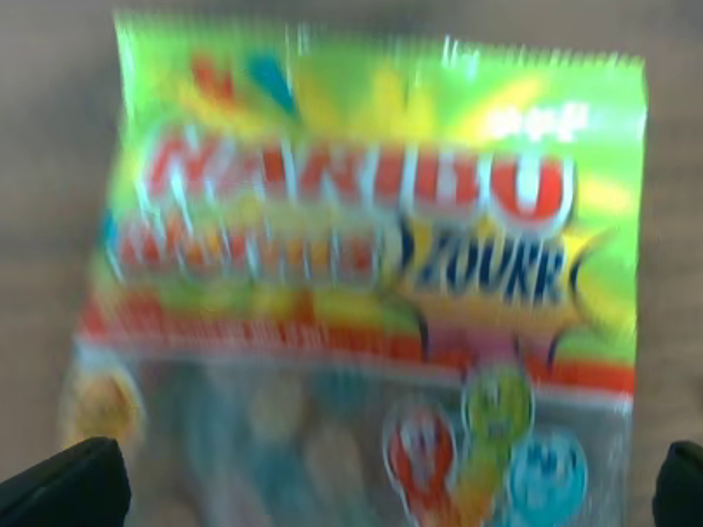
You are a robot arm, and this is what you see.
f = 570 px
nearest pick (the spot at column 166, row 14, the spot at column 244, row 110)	the spot at column 244, row 110
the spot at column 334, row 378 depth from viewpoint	0.13 m
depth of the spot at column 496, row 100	0.15 m
